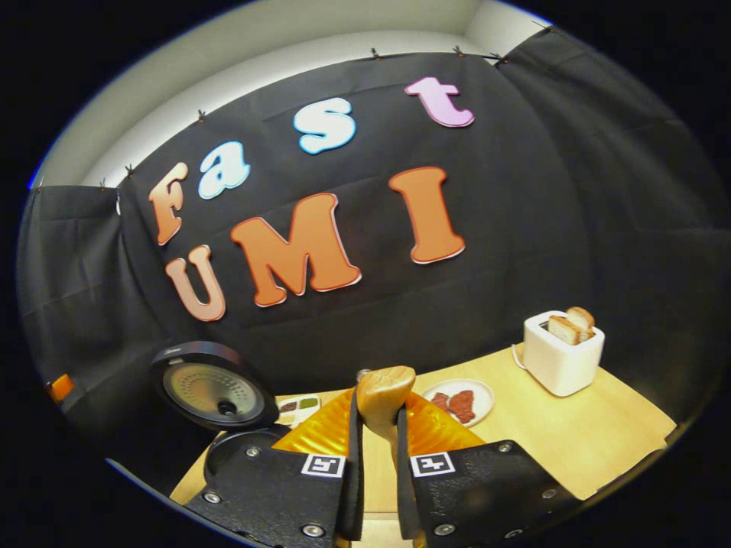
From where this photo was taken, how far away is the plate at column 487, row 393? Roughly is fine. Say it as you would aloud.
four hundred sixty-six millimetres
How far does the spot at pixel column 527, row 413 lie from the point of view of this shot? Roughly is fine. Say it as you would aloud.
three hundred fifty-two millimetres
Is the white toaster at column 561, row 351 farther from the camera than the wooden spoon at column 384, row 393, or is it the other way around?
the white toaster
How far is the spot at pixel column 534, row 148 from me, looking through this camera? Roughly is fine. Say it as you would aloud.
five hundred seventy-four millimetres
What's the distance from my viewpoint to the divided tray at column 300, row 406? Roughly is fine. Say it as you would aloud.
six hundred fifty-one millimetres
